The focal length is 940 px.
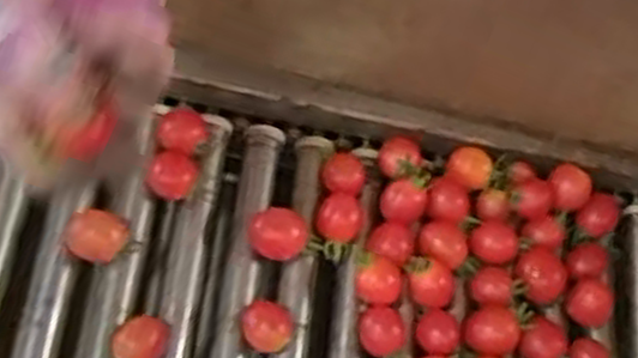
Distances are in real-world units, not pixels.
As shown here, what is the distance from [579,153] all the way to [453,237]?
102mm

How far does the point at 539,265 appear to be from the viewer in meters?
0.552

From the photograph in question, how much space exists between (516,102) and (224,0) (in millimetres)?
172

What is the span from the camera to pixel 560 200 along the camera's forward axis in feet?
1.846

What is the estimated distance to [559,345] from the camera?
21.08 inches

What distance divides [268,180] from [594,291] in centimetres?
20.4

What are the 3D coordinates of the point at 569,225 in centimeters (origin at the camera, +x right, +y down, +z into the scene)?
(15.6, 2.9, 57.2)

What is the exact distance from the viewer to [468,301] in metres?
0.548

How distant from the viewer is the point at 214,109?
58.0 centimetres

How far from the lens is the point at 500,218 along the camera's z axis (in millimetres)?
563

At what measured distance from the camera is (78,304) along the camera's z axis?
514 mm

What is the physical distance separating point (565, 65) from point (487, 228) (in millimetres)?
117

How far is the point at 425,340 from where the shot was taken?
52.9cm

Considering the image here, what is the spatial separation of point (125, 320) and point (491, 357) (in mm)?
199

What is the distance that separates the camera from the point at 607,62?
0.486m

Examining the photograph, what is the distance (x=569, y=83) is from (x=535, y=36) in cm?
4.8

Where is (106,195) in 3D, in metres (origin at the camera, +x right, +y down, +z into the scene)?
(-0.112, 0.009, 0.534)

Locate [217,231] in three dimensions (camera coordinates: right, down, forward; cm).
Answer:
(-5.5, 3.0, 54.3)
